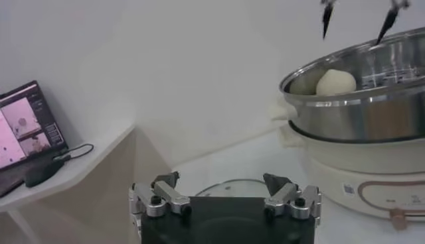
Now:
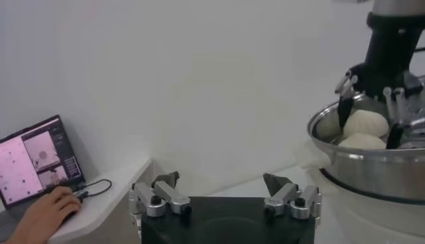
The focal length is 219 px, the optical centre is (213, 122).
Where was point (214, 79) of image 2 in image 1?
[195, 44]
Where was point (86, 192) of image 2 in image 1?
[69, 155]
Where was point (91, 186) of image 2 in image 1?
[74, 151]
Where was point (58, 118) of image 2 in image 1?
[36, 84]
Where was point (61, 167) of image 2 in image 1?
[43, 134]
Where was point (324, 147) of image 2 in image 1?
[293, 100]
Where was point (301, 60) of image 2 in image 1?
[281, 25]
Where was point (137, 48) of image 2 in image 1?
[115, 9]
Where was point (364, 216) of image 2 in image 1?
[325, 163]
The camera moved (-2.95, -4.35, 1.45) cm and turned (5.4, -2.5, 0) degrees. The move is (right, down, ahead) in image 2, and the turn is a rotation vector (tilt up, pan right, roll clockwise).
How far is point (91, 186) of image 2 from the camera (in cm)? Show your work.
Match in image 1: (74, 151)
Lens distortion: small
Corrected for the turn = (74, 151) rotated by (-5.4, 2.5, 0) degrees = (85, 171)
Parallax in y = 171 - 186 = -15 px
Pixels from centre = 171 - 122 = 49 px
Depth = (focal length * move down - pixels from centre * move ahead) / parallax = (219 * (-4.35) - 49 * 1.45) / (-15) = (-952.65 - 71.05) / (-15) = -1023.7 / (-15) = 68.2 cm
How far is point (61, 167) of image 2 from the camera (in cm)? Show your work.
Match in image 1: (43, 134)
Lens distortion: small
Corrected for the turn = (43, 134) rotated by (-5.4, 2.5, 0) degrees = (56, 154)
Parallax in y = 154 - 167 = -13 px
Pixels from centre = 154 - 122 = 32 px
Depth = (focal length * move down - pixels from centre * move ahead) / parallax = (219 * (-4.35) - 32 * 1.45) / (-13) = (-952.65 - 46.4) / (-13) = -999.05 / (-13) = 76.8 cm
